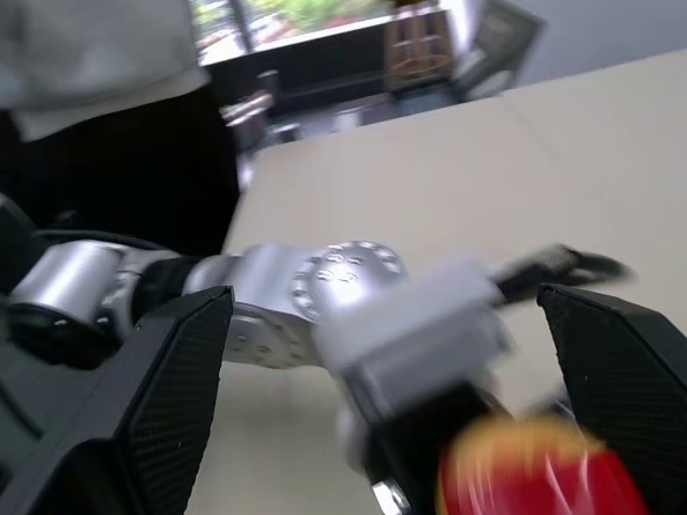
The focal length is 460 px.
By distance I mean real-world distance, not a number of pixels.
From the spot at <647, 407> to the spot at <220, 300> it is 7.8 centimeters.
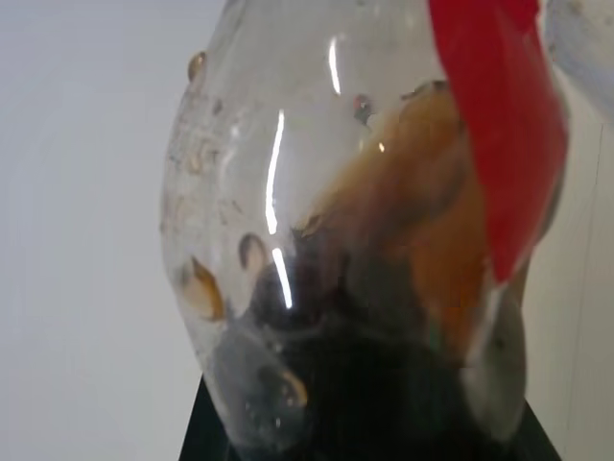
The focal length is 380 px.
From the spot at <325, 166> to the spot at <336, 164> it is 0.5 centimeters.
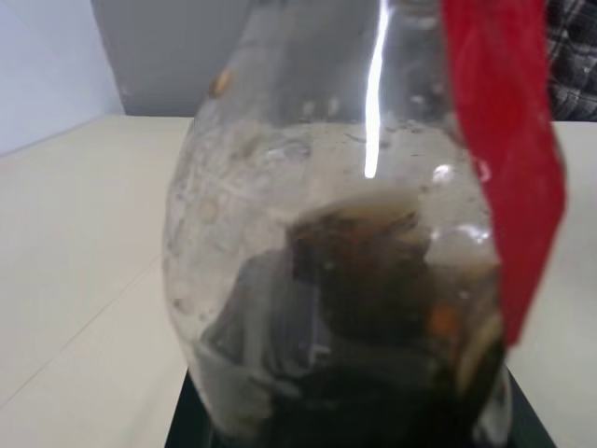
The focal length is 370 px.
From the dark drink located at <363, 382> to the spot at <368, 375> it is 0.2 centimeters.
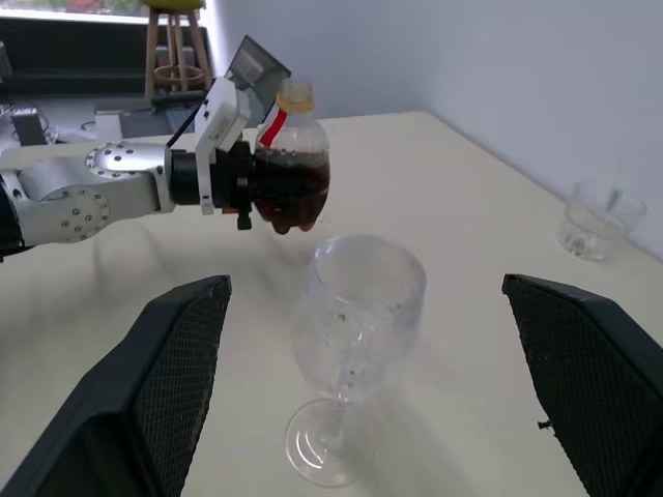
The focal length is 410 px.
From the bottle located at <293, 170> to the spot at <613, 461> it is 32.5 centimeters.
